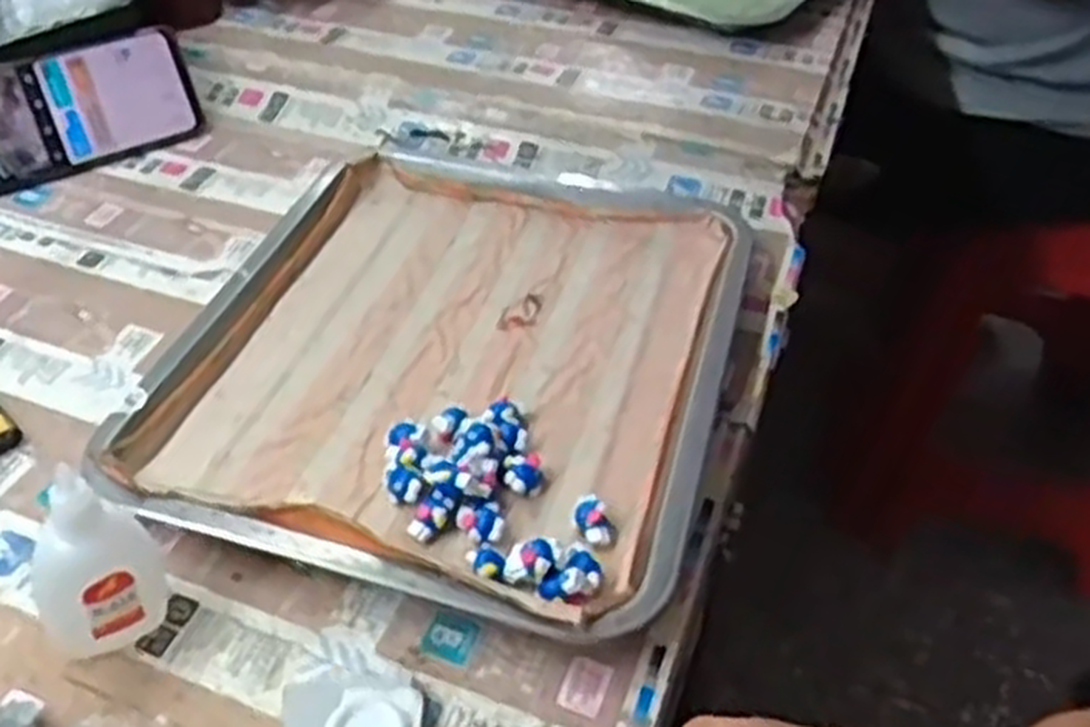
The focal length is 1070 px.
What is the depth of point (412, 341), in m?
0.547
